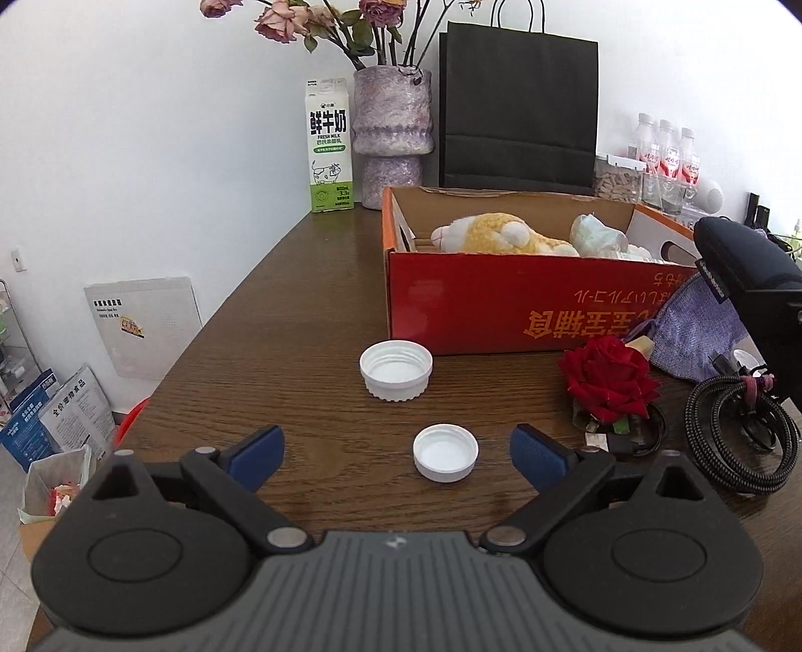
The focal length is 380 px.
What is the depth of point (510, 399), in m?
0.210
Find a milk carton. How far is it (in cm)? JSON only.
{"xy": [329, 146], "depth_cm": 55.8}
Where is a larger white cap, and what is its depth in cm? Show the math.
Pixel: (396, 370)
Edge pixels: (360, 371), (432, 371)
Span in pixels = 432 - 360 = 72 px
Actual span ~ 4.1 cm
Depth = focal length * actual span / span in pixels = 380 * 4.1 / 72 = 21.6 cm
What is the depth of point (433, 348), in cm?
24.3
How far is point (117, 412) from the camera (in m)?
1.098
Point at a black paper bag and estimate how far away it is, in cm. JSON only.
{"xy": [519, 106], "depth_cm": 49.7}
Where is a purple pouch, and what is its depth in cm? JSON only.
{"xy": [697, 334], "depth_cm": 22.7}
